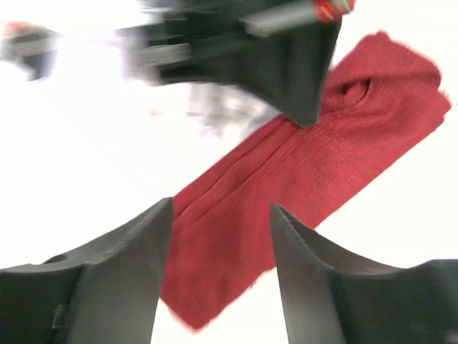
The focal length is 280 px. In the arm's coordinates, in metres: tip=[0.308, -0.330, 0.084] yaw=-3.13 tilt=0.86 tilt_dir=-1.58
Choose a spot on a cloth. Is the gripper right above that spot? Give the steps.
Cloth: pixel (383, 103)
Spot straight below the gripper: (220, 200)
Gap right in the image ~ 0.118 m
Gap up in the image ~ 0.068 m
Image right, in the arm's axes = (cos(yaw), sin(yaw)) = (cos(-3.13), sin(-3.13)) = (-1.000, -0.012)
Image up, in the arm's axes = (-sin(yaw), cos(yaw)) = (0.012, -1.000)
Move = gap right * image right + gap up * image up = 0.118 * (-1.000, -0.012) + 0.068 * (0.012, -1.000) = (-0.117, -0.069) m
Target = tip + move = (0.308, -0.330) + (-0.117, -0.069) = (0.191, -0.399) m
Length of the move = sqrt((-0.117)**2 + (-0.069)**2) = 0.136 m
Lined up (within 0.02 m)? 0.136 >= 0.02, so no
